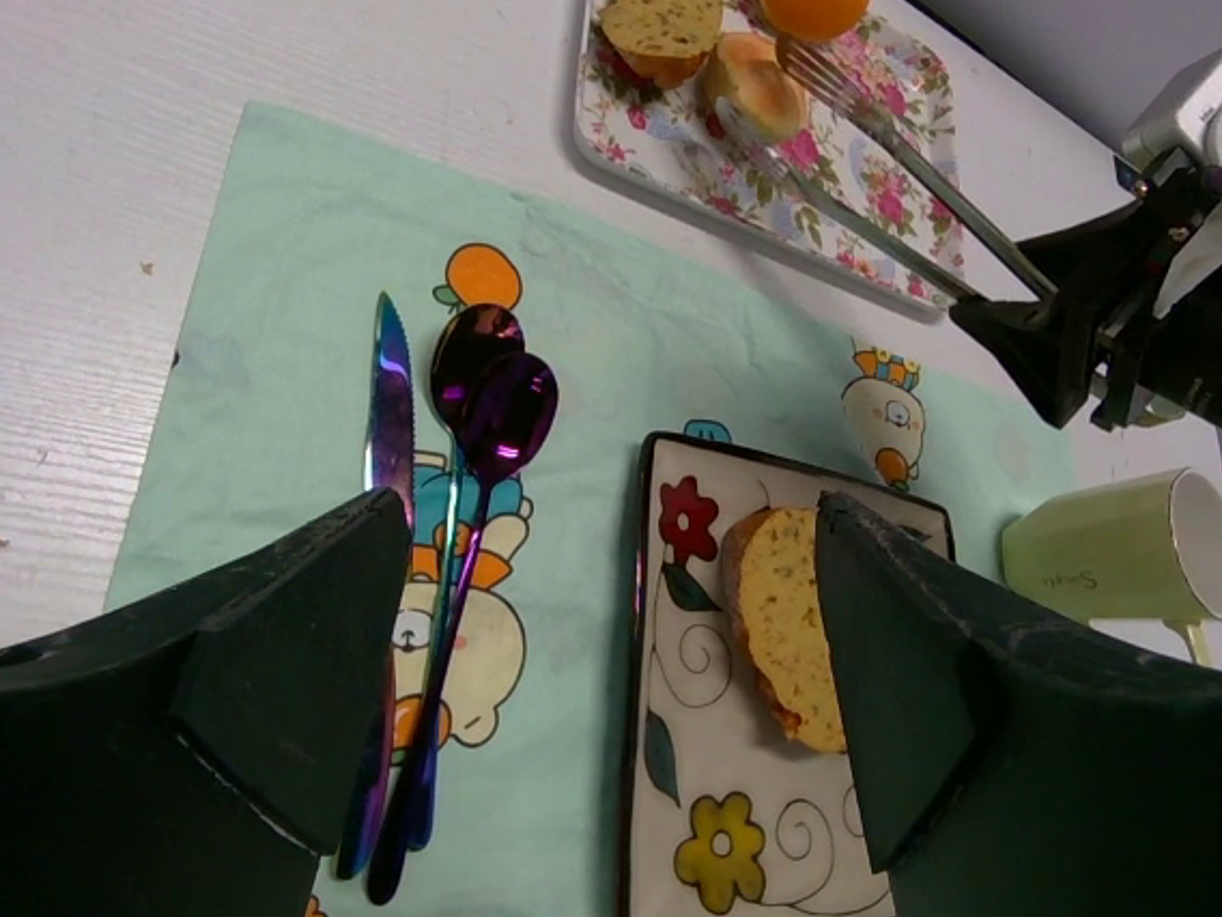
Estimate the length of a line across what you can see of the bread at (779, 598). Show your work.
Real span ≈ 10.1 cm
Opposite edges: (769, 512), (797, 741)
Apparent span = √((797 - 769)² + (741 - 512)²) = 231 px
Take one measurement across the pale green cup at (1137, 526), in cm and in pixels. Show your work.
Real span ≈ 8.7 cm
Opposite edges: (1106, 619), (1155, 474)
Apparent span = √((1155 - 1106)² + (619 - 474)²) = 153 px
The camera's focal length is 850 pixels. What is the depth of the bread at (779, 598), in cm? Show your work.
Distance from the camera = focal length · real span / apparent span = 850 · 10.1 / 231 = 37.2 cm
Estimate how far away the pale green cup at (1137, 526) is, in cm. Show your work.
Distance from the camera = focal length · real span / apparent span = 850 · 8.7 / 153 = 48.3 cm
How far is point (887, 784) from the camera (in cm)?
10.5
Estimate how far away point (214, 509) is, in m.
0.294
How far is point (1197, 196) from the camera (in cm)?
27.2
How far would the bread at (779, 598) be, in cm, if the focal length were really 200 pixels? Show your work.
Distance from the camera = focal length · real span / apparent span = 200 · 10.1 / 231 = 8.7 cm
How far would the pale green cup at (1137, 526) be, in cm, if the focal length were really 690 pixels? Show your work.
Distance from the camera = focal length · real span / apparent span = 690 · 8.7 / 153 = 39.2 cm
